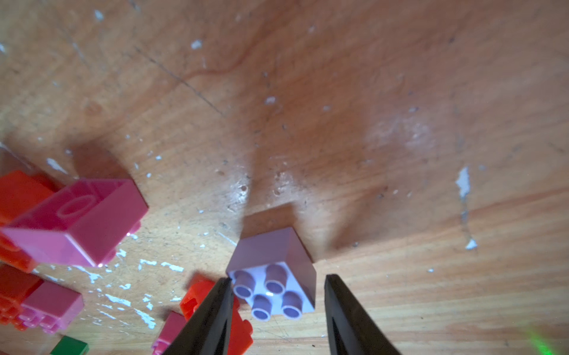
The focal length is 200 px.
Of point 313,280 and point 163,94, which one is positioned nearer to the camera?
point 163,94

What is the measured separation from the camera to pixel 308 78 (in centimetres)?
6.3

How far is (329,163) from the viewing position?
77mm

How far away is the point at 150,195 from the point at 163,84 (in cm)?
5.6

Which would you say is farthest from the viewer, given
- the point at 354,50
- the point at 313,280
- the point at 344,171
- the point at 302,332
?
the point at 302,332

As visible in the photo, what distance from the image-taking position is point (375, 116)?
6.6 centimetres

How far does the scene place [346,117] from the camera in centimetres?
6.7

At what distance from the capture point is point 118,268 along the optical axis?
14.8cm

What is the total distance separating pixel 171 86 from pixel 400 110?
0.257 ft

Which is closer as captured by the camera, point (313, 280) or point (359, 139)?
point (359, 139)

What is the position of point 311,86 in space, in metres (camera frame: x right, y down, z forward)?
(0.011, -0.026, 0.064)

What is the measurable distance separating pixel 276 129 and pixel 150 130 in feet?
0.173

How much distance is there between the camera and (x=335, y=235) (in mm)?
96

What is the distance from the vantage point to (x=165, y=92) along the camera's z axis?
0.238ft

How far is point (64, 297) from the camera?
177 millimetres

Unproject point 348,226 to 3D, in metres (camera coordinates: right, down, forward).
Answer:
(0.032, 0.023, 0.092)

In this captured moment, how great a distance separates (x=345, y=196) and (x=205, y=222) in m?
0.072

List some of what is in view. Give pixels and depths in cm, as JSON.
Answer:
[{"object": "square lilac four-stud brick", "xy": [271, 261], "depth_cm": 8.3}]
